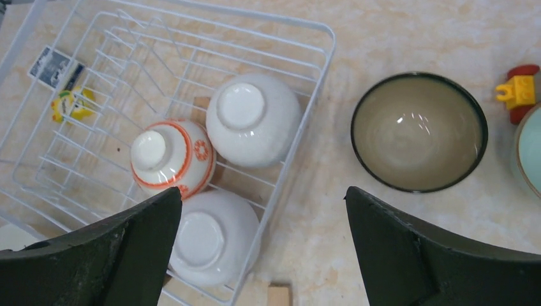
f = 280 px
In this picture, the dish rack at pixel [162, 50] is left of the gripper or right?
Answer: The answer is left.
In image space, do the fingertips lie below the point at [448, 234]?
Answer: No.
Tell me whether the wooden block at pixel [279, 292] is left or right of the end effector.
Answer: Should be right.
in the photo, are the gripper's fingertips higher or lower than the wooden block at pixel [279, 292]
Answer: The gripper's fingertips are higher in the photo.
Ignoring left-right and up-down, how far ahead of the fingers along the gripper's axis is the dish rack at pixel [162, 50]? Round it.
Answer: 34 cm forward.
